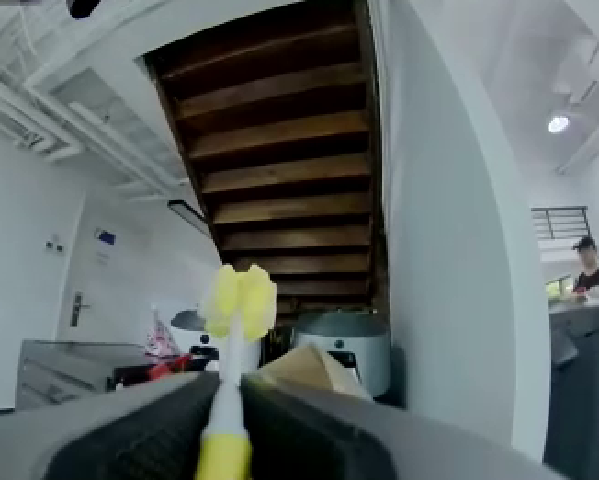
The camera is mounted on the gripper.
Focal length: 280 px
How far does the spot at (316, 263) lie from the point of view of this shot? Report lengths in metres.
The depth is 2.273 m.

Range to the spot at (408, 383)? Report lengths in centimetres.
Roughly 149.3 cm from the viewpoint.

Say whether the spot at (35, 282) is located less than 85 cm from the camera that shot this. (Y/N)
N

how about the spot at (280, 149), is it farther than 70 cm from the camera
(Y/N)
Y

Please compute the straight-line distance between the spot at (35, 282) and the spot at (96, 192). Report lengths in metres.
About 1.100 m.

